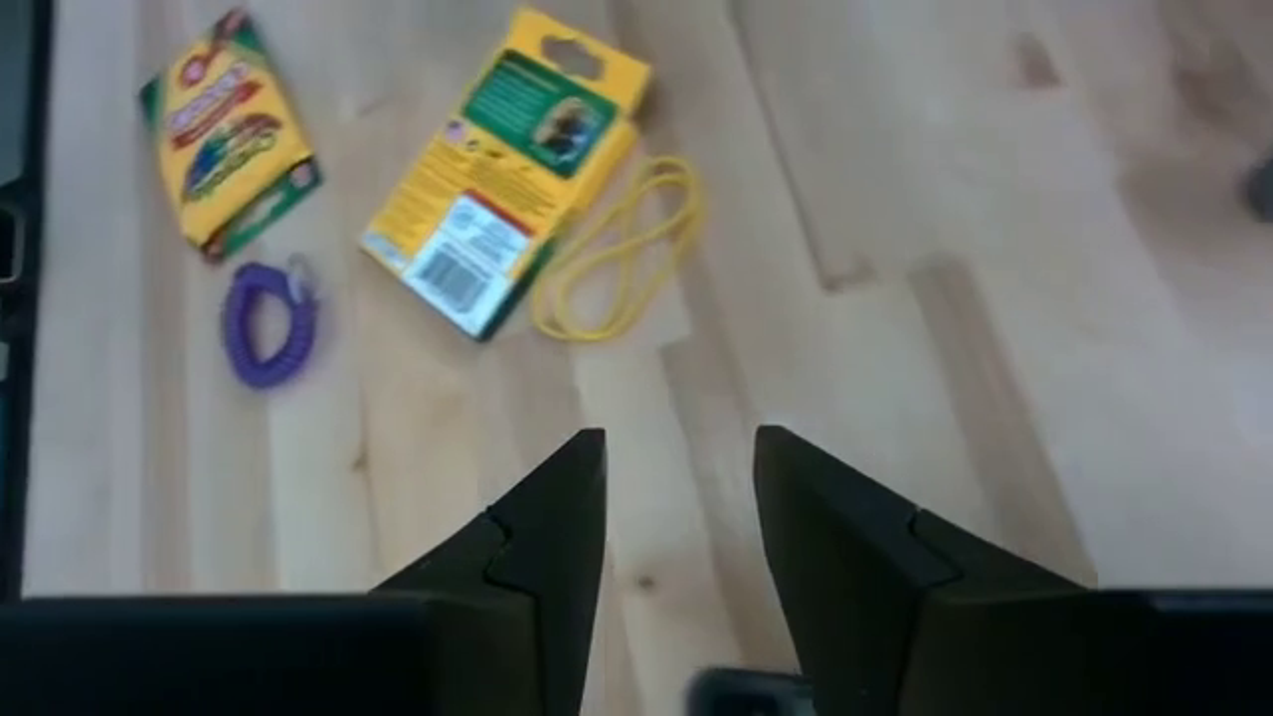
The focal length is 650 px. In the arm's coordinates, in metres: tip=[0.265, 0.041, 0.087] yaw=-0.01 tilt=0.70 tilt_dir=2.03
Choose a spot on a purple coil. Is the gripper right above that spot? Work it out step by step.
Purple coil: pixel (259, 279)
Where the gripper would land: (780, 492)
Gap right in the picture ~ -0.202 m
Gap up in the picture ~ 0.087 m
Picture right, in the arm's axes = (cos(yaw), sin(yaw)) = (cos(-0.01), sin(-0.01)) = (1.000, -0.010)
Picture up, in the arm's axes = (-sin(yaw), cos(yaw)) = (0.010, 1.000)
Move = gap right * picture right + gap up * picture up = -0.202 * (1.000, -0.010) + 0.087 * (0.010, 1.000) = (-0.201, 0.089) m
New position = tip + move = (0.265, 0.041) + (-0.201, 0.089) = (0.064, 0.130) m
Distance to move = sqrt((-0.201)**2 + 0.089**2) = 0.220 m
Lined up (within 0.02 m)? 0.220 >= 0.02, so no
